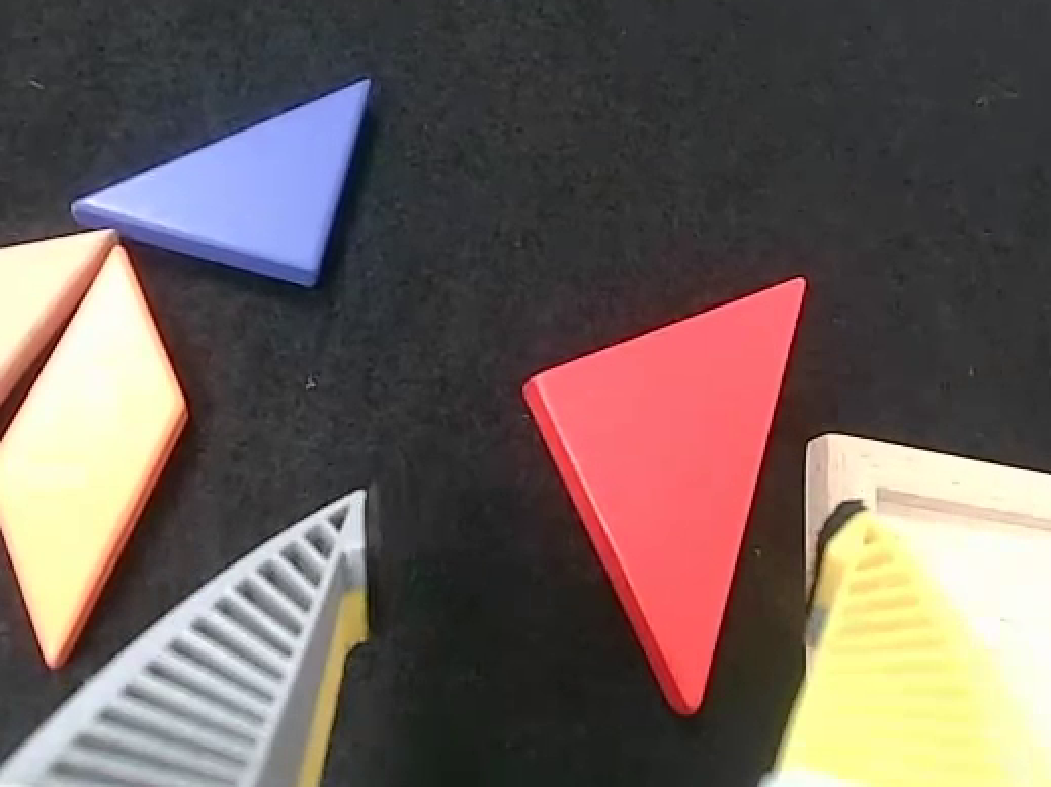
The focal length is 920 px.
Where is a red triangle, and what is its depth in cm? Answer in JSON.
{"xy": [673, 464], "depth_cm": 17.6}
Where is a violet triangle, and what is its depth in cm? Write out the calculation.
Position in the image: (237, 187)
Edge pixels: (218, 139), (277, 279)
Size in pixels = √((277 - 218)² + (279 - 139)²) = 152 px
True size ≈ 3.3 cm
Distance from the camera = focal length · true size / size in pixels = 920 · 3.3 / 152 = 20.0 cm
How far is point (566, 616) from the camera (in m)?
0.173
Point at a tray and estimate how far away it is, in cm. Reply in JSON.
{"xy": [956, 480], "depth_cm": 19.2}
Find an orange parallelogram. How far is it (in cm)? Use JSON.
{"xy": [86, 452], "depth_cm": 16.1}
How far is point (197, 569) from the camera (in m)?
0.164
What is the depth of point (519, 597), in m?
0.173
